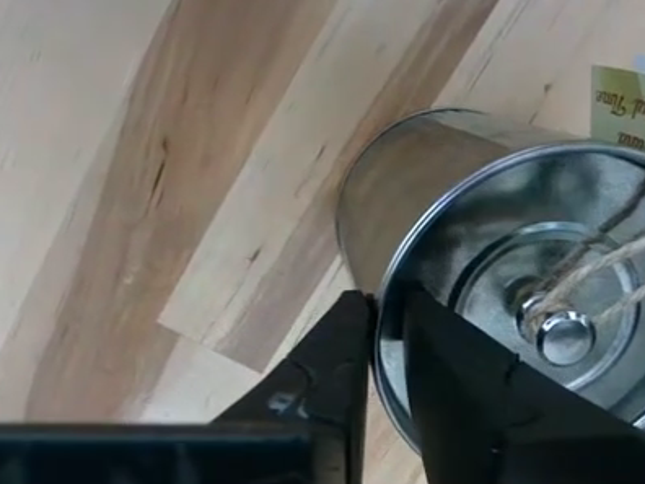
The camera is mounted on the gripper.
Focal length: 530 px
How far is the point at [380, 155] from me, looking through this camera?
The range from the camera to the point at [380, 155] is 14.6 cm.
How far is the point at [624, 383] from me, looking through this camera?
The range from the camera to the point at [624, 383] is 11.5 cm.
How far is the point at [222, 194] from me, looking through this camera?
The range from the camera to the point at [222, 194] is 16.5 cm.
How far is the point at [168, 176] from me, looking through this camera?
The range from the camera to the point at [168, 176] is 16.3 cm.
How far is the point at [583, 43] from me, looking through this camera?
The range from the camera to the point at [583, 43] is 15.1 cm.
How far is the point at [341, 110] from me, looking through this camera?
The range from the camera to the point at [341, 110] is 15.7 cm.
